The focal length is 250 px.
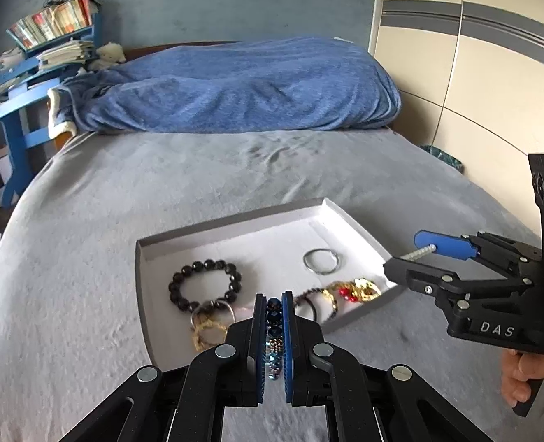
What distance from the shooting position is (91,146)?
24.02 inches

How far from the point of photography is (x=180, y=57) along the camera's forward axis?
2.872 feet

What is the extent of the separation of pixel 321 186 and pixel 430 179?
0.37 metres

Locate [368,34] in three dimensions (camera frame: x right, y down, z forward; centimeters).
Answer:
(74.5, -149.0, 149.6)

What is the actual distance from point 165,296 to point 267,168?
0.37 meters

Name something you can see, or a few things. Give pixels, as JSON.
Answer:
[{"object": "blue beaded bracelet", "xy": [274, 330]}]

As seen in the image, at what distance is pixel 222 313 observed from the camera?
0.26m

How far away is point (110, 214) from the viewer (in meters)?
0.38

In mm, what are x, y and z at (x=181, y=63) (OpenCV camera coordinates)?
(-380, -675, 876)

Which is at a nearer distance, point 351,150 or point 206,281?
point 206,281

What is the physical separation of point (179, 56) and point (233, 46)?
25.2cm

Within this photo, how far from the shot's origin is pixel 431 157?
2.572ft

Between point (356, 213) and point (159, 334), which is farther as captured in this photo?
point (356, 213)

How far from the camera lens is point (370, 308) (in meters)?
0.26

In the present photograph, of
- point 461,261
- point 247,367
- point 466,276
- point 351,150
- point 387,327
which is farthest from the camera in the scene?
point 351,150

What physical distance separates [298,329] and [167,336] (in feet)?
0.63

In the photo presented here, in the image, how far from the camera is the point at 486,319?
0.09m

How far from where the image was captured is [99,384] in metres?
0.17
